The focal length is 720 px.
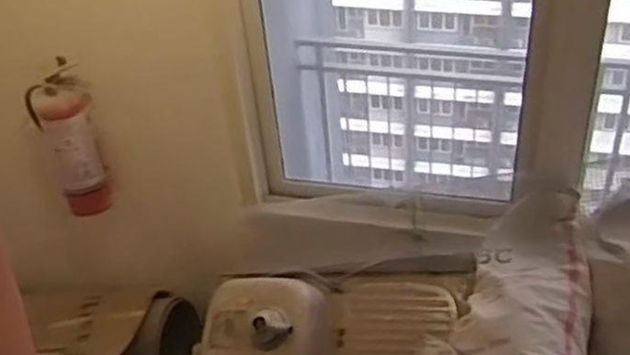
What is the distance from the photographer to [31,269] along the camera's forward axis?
2514mm

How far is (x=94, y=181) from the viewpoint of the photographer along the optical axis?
7.239 ft

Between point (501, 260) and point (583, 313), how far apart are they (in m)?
0.273

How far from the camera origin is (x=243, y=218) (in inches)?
92.15

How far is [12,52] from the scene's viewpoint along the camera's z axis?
2076 mm

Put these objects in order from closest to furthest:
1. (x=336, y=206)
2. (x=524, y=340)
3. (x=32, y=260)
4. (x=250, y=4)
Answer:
(x=524, y=340) → (x=250, y=4) → (x=336, y=206) → (x=32, y=260)

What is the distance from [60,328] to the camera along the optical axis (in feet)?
7.467

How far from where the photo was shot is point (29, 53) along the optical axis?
2.079 m

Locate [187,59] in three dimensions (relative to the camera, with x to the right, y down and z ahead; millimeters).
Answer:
(-354, -331, 2082)

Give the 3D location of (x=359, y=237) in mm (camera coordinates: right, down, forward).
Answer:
(131, 176, 2114)

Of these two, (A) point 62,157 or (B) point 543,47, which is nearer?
(B) point 543,47

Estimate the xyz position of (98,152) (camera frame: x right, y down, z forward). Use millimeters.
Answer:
(-643, -72, 2231)

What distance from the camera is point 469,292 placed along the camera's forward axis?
187.2cm

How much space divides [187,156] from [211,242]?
328 mm

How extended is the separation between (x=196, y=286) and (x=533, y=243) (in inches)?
47.18

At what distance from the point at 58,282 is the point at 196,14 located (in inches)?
45.89

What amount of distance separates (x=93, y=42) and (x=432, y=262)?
1133 mm

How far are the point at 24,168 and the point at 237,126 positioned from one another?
2.356ft

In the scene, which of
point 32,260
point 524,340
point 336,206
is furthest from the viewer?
point 32,260

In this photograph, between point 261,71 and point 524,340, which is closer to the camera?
point 524,340

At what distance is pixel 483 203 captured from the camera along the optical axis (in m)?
2.105

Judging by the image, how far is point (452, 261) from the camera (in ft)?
6.584

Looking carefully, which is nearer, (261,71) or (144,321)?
(261,71)
